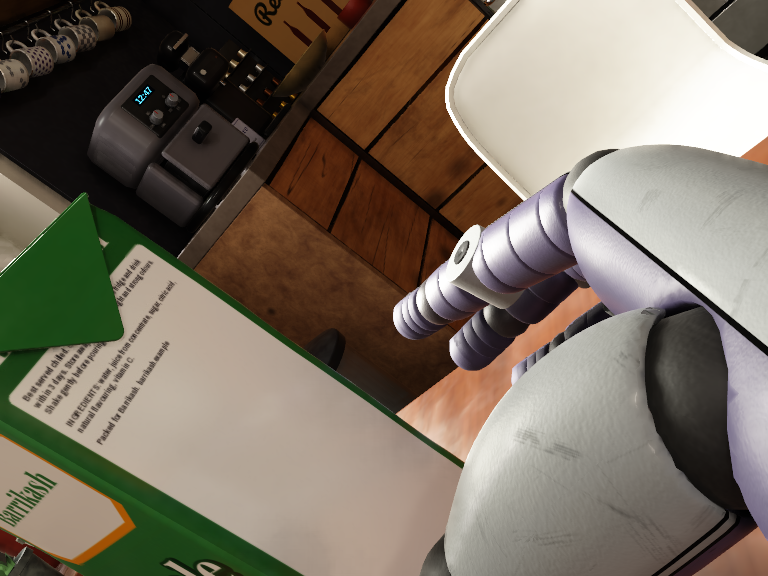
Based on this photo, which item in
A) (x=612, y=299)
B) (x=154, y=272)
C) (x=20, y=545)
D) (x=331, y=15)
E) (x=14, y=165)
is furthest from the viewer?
(x=331, y=15)

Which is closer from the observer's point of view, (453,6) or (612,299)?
(612,299)

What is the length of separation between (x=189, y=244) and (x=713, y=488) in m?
1.586

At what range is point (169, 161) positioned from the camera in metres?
1.539

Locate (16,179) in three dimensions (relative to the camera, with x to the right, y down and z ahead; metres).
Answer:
(-0.830, -0.245, 1.511)

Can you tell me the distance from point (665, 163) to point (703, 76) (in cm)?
91.2

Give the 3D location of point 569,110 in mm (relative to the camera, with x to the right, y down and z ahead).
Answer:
(269, -257, 969)

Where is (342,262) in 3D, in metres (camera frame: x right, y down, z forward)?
(-0.096, -0.059, 1.545)

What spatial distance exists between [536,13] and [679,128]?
24.9cm

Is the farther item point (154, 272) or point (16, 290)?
point (154, 272)

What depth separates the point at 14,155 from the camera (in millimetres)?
1530

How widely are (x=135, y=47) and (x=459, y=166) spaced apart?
3.653ft

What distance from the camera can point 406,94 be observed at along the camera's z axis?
5.733 ft

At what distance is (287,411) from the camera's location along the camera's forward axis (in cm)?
19.0

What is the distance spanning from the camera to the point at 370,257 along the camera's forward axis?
1580 millimetres

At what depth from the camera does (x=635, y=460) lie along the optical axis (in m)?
0.077

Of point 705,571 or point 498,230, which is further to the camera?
point 705,571

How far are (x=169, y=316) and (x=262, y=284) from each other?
1453mm

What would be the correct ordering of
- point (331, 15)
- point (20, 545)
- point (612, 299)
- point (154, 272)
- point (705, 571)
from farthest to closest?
point (331, 15) → point (20, 545) → point (705, 571) → point (154, 272) → point (612, 299)

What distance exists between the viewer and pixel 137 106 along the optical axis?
1512 millimetres

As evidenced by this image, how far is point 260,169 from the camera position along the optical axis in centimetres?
146.7

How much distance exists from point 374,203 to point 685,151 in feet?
5.449

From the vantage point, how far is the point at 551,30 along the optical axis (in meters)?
0.928
